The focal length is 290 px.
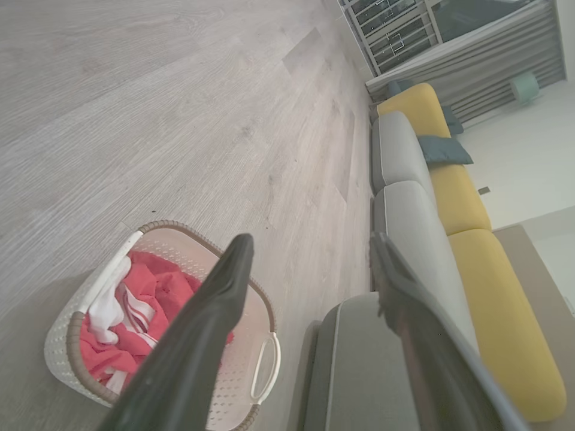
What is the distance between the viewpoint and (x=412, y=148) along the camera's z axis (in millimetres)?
2244

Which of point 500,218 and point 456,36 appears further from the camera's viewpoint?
point 456,36

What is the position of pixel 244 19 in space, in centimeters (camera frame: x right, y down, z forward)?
(-19.2, -87.1, 128.0)

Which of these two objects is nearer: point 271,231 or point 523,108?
point 271,231

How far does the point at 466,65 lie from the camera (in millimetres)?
3503

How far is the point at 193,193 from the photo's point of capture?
70.9 cm

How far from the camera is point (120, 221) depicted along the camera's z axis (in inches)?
21.70

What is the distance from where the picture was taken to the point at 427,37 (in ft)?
12.161

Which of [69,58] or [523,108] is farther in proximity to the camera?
[523,108]

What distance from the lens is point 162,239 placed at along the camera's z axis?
0.473m

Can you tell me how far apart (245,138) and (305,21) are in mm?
1826

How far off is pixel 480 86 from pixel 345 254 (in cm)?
379.3

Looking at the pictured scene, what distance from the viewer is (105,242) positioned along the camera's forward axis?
20.41 inches

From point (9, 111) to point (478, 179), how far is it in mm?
3586

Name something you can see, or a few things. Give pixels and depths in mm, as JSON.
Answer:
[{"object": "basket", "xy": [178, 227], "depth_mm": 460}, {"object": "clothing", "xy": [142, 293], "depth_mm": 457}, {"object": "seat", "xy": [357, 359], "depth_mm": 697}]

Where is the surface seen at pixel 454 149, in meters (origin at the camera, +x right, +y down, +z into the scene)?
(1.694, -0.669, 2.783)

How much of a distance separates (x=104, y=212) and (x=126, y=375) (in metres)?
0.276

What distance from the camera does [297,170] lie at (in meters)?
1.207
